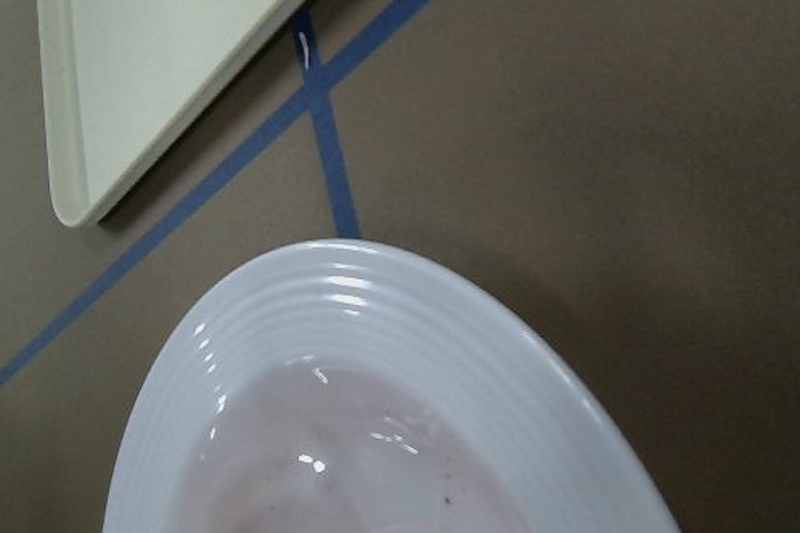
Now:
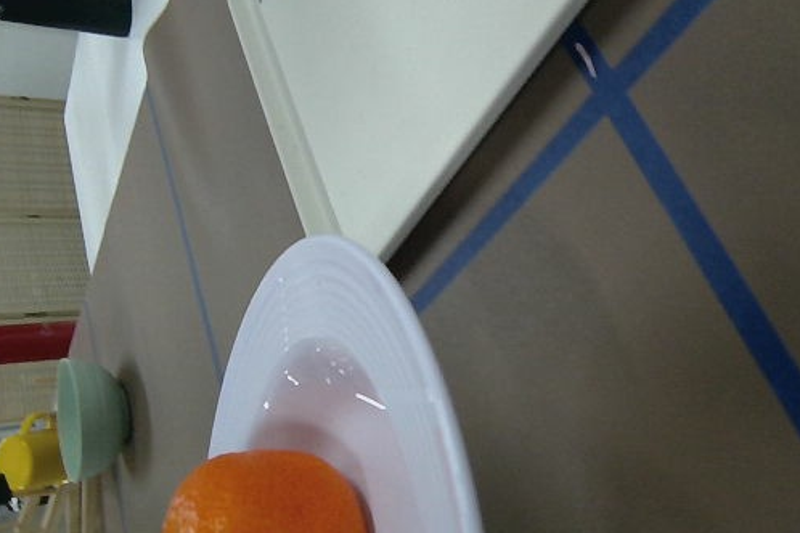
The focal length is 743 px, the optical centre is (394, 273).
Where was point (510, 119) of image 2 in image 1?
[239, 92]
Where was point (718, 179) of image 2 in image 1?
[374, 193]
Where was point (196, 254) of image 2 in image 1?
out of view
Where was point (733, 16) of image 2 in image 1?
[415, 43]
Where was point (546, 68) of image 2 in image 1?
[275, 49]
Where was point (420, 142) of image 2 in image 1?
[165, 93]
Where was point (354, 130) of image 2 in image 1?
[116, 66]
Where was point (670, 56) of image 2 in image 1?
[365, 67]
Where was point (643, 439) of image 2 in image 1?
hidden
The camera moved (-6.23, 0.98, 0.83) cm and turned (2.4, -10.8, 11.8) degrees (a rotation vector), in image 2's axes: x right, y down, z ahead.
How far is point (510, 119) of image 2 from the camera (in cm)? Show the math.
In image 1: (239, 92)
Lens distortion: small
With the camera's turn undone = (239, 92) rotated by (-2.4, 10.8, -11.8) degrees = (352, 149)
Parallax in x = 352 - 510 = -158 px
Pixels from centre = 352 - 394 = -42 px
Depth = (focal length × move right - pixels from centre × move ahead) / parallax = (743 × (-6.23) - (-42) × 0.83) / (-158) = (-4628.89 - (-34.86)) / (-158) = -4594.03 / (-158) = 29.1 cm
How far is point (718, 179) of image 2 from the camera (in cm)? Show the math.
In image 1: (374, 193)
Lens distortion: small
With the camera's turn undone = (374, 193) rotated by (-2.4, 10.8, -11.8) degrees = (501, 215)
Parallax in x = 501 - 718 = -217 px
Pixels from centre = 501 - 394 = 107 px
Depth = (focal length × move right - pixels from centre × move ahead) / parallax = (743 × (-6.23) - 107 × 0.83) / (-217) = (-4628.89 - 88.81) / (-217) = -4717.7 / (-217) = 21.7 cm
